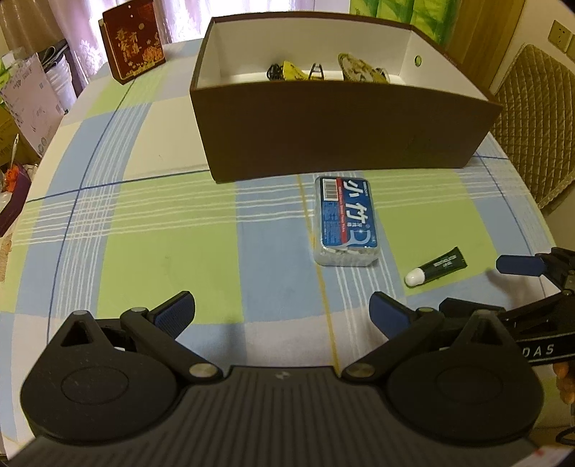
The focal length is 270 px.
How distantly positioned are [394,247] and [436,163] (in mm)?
144

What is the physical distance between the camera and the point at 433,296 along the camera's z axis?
0.726ft

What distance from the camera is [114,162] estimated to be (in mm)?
301

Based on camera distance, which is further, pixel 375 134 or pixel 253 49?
pixel 253 49

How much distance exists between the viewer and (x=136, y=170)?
0.964 feet

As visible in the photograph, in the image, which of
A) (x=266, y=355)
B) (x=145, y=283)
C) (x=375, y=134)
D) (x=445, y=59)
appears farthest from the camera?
(x=445, y=59)

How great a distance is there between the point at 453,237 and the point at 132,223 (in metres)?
0.35

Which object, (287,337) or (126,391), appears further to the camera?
(287,337)

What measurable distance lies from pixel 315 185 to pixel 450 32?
0.51 metres

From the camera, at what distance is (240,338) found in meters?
0.20

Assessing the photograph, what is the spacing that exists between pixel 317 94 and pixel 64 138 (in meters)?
0.43

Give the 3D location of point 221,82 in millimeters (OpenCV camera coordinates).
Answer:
(-100, -241, 388)

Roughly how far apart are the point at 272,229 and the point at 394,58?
401 millimetres

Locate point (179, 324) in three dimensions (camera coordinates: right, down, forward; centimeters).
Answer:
(-5.1, 4.8, 12.1)

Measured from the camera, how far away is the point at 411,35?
339 millimetres

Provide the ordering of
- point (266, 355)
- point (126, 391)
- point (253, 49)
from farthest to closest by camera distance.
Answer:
1. point (253, 49)
2. point (266, 355)
3. point (126, 391)

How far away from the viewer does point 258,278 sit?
23.1 cm

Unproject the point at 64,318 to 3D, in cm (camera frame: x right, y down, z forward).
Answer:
(-22.4, 9.3, 19.5)

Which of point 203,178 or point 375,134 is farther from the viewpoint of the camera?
point 203,178

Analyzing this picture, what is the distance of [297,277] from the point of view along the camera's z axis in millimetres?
232

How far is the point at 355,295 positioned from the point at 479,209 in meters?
0.21

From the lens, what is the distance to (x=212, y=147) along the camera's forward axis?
240 mm

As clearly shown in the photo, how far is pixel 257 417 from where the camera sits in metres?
0.04
